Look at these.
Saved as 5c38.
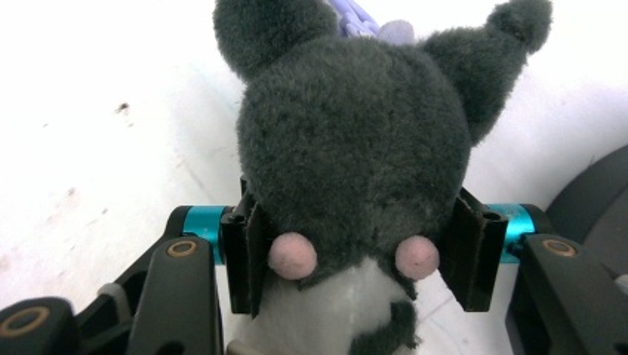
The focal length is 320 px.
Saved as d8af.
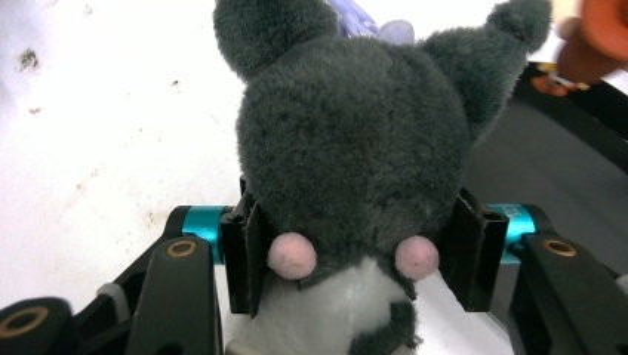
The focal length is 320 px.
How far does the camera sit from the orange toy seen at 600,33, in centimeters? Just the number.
11.9
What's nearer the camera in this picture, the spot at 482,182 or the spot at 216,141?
spot at 482,182
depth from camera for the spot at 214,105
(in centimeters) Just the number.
26.5
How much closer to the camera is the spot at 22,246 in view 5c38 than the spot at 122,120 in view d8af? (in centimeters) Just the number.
11.3
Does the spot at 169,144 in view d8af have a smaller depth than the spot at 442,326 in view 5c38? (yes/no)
No
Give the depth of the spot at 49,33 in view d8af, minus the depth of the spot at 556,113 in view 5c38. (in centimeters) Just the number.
17.4
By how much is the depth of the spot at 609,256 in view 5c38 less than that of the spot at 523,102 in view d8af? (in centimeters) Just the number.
10.0
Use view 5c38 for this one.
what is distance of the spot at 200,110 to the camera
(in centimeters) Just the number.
15.2
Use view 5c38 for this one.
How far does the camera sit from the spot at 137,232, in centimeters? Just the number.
15.5
